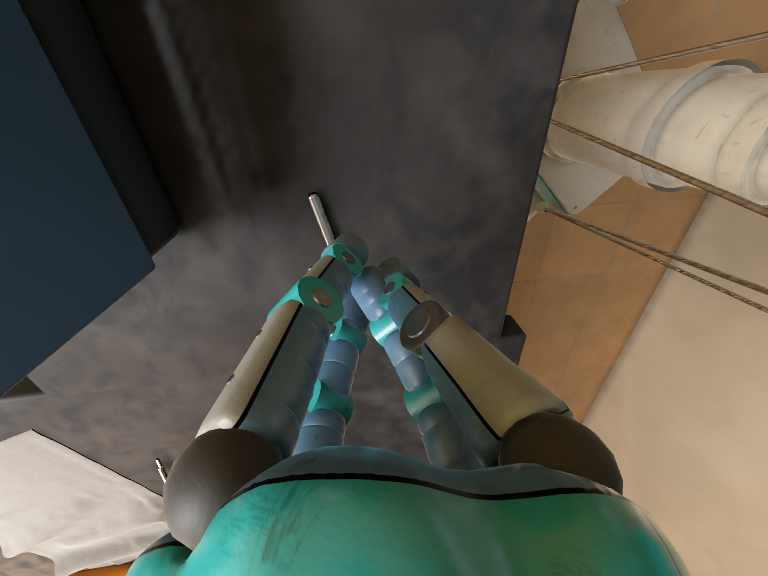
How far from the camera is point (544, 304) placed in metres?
1.303

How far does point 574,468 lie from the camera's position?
0.039 m

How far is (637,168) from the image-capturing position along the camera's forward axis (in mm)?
467

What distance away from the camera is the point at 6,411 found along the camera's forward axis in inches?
11.06

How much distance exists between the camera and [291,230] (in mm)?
221

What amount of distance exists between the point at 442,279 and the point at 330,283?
18.9cm

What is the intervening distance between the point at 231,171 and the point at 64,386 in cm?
26.5

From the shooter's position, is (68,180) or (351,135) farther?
(351,135)

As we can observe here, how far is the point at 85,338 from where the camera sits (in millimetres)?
249

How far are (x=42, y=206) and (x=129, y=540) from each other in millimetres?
572

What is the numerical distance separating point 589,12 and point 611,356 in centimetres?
154.0

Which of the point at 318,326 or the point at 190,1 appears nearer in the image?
the point at 318,326

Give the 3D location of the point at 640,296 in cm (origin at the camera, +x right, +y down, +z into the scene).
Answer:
(115.2, 3.8, 135.1)

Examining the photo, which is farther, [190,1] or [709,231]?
[709,231]

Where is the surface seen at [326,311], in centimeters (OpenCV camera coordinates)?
(-1.5, 0.6, 7.6)

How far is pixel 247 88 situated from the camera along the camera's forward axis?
17.3 centimetres

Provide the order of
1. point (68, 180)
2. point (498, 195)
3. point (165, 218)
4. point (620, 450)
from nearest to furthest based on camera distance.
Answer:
point (68, 180), point (165, 218), point (498, 195), point (620, 450)

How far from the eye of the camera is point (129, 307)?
0.783 ft

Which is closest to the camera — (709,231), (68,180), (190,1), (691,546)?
(68,180)

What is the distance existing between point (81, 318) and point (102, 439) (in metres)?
0.300

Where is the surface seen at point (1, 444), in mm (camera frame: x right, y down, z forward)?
(-383, 157, 301)

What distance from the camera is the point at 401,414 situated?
362 millimetres

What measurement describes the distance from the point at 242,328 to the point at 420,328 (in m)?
0.231
